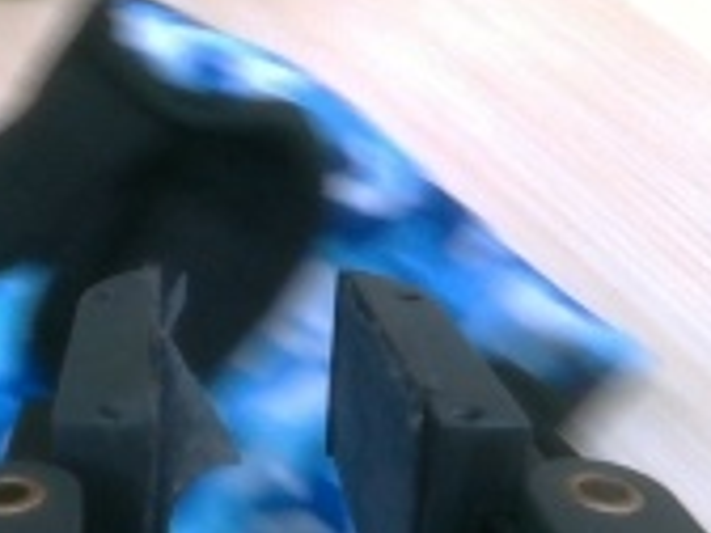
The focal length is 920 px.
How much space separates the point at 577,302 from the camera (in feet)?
0.56

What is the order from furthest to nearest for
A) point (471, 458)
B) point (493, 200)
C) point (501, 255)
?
point (493, 200)
point (501, 255)
point (471, 458)

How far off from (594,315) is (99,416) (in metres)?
0.12

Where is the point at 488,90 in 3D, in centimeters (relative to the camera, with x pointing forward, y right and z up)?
(20.1, 2.6, 3.6)

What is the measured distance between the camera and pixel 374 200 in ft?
0.52

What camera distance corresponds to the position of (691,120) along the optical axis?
0.20m

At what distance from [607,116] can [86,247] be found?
108 millimetres

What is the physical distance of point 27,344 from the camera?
0.15m

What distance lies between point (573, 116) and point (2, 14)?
12.8 cm

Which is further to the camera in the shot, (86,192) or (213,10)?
(213,10)

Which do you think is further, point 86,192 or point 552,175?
point 552,175

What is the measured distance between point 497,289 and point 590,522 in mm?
93

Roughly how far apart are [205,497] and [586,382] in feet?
0.22

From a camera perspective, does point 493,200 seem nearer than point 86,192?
No

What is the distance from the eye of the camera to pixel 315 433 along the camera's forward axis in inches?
5.49

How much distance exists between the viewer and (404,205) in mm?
160

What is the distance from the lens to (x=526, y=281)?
163 mm

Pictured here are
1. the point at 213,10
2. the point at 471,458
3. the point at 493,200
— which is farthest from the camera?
the point at 213,10

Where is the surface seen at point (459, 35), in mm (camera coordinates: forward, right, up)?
(208, 21, 50)

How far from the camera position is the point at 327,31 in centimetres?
20.7

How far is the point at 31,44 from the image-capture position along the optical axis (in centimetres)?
20.0

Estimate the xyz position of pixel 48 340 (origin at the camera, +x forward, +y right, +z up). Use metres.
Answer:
(0.153, -0.053, -0.013)

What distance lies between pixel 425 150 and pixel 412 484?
0.411 feet
